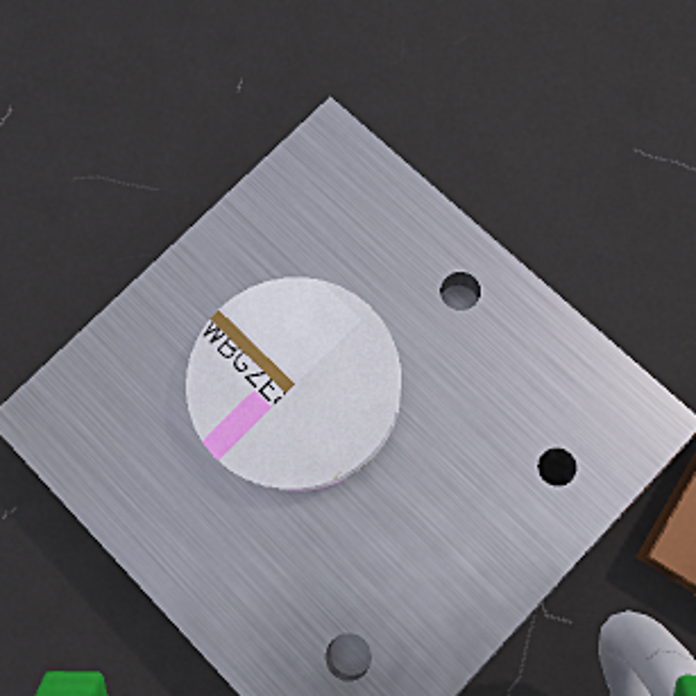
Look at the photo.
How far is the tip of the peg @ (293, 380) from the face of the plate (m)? 0.009
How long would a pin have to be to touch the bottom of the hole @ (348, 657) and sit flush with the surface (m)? 0.011
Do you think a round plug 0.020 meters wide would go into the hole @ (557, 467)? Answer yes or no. no
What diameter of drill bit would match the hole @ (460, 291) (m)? 0.010
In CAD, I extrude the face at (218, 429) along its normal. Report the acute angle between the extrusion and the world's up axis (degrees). 0
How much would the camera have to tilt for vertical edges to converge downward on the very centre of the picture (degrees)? 15
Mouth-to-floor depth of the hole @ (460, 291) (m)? 0.011
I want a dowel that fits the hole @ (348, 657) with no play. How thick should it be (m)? 0.011
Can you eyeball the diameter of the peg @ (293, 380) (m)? 0.053
